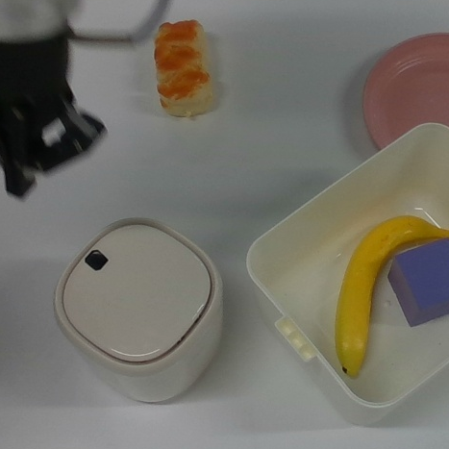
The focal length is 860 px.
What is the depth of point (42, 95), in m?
0.55
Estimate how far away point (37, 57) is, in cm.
52.4
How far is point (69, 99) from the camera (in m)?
0.58
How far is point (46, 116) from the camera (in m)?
0.57
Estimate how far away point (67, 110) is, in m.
0.58
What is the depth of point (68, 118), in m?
0.58
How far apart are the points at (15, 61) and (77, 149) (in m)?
0.08
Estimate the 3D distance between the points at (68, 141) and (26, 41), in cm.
9.1
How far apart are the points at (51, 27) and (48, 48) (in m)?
0.02
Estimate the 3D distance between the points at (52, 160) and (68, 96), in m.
0.05
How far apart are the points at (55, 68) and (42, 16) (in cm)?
5.2
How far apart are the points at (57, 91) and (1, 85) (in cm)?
4.0
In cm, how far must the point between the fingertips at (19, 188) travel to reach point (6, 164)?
3.7
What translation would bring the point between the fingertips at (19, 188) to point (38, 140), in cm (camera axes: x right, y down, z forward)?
2.6, -3.4, -3.7
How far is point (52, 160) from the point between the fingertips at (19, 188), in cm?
7.4
